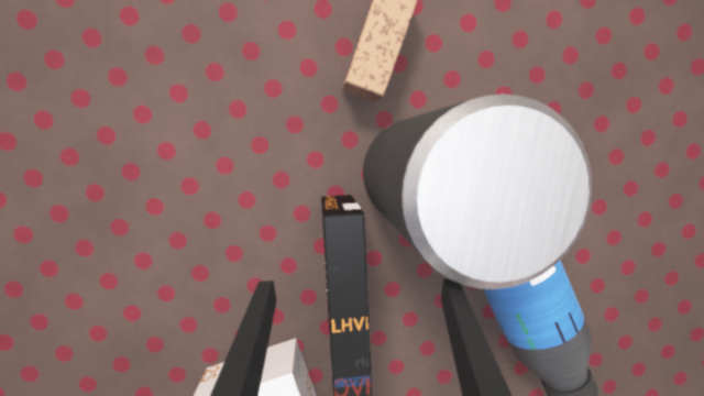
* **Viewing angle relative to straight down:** 9°
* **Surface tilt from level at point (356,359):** 0°
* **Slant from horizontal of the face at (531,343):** 43°
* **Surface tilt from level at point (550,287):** 12°
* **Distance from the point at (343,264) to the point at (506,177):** 85 mm
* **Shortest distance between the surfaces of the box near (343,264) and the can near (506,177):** 9 mm
